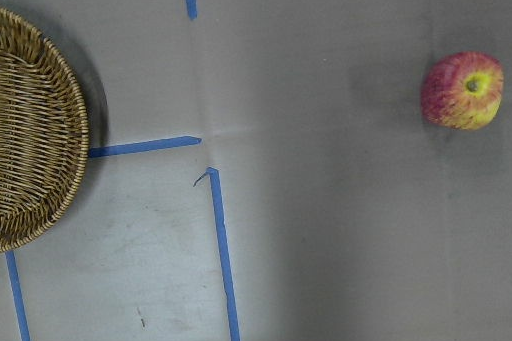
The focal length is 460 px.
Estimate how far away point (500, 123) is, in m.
0.470
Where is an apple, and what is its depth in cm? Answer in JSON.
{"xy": [462, 88], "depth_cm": 40.8}
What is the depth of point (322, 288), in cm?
50.2
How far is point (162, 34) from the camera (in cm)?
46.8
